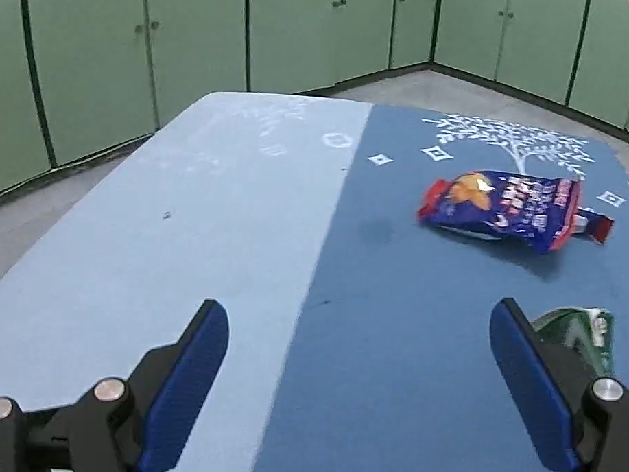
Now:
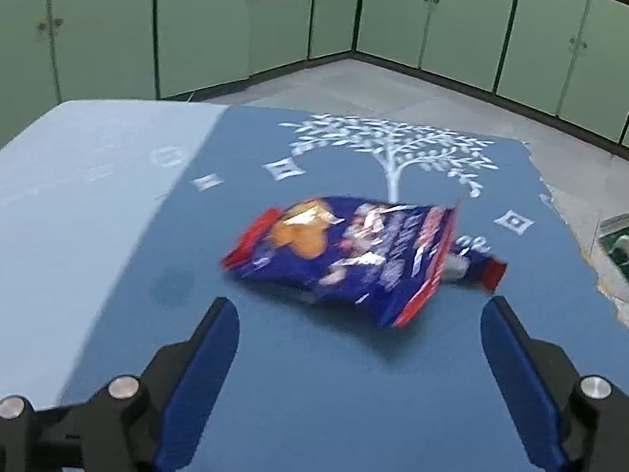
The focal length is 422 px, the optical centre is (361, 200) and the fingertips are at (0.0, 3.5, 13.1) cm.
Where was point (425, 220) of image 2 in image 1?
[558, 188]
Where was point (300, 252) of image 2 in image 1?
[477, 205]
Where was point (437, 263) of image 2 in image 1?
[571, 215]
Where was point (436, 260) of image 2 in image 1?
[570, 214]
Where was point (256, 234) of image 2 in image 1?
[437, 195]
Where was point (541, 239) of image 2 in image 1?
out of view
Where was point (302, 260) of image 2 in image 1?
[480, 211]
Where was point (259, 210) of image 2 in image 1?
[430, 181]
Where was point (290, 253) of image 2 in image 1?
[470, 206]
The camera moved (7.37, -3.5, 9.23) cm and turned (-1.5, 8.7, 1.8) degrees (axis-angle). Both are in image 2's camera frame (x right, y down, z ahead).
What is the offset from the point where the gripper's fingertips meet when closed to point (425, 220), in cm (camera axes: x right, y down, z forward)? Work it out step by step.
In image 1: (558, 188)
Lens distortion: too large to triangulate
Depth ≈ 25.1 cm
Right of the camera = (x - centre x) × depth / focal length = (425 - 361) × 25.1 / 422 = 3.8 cm
Down from the camera = (y - centre y) × depth / focal length = (220 - 200) × 25.1 / 422 = 1.2 cm
Offset = (right, down, depth) - fingertips = (3.8, 1.2, 25.1) - (0.0, 3.5, 13.1) = (3.8, -2.3, 12.0) cm
Between the fingers? no
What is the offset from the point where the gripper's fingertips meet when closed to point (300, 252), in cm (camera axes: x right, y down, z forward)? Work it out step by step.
In image 1: (477, 205)
Lens distortion: small
Corrected for the turn = (477, 205) rotated by (1.5, -8.7, -1.8) degrees = (410, 191)
Disparity in x = 410 - 300 = 110 px
Pixels from centre = 410 - 361 = 49 px
Depth = (focal length × move right - pixels from centre × move ahead) / disparity = (422 × 7.37 - 49 × 9.23) / 110 = (3110.14 - 452.27) / 110 = 2657.87 / 110 = 24.2 cm
Right of the camera = (x - centre x) × depth / focal length = (300 - 361) × 24.2 / 422 = -3.5 cm
Down from the camera = (y - centre y) × depth / focal length = (252 - 200) × 24.2 / 422 = 3.0 cm
Offset = (right, down, depth) - fingertips = (-3.5, 3.0, 24.2) - (0.0, 3.5, 13.1) = (-3.5, -0.5, 11.1) cm
Between the fingers? no
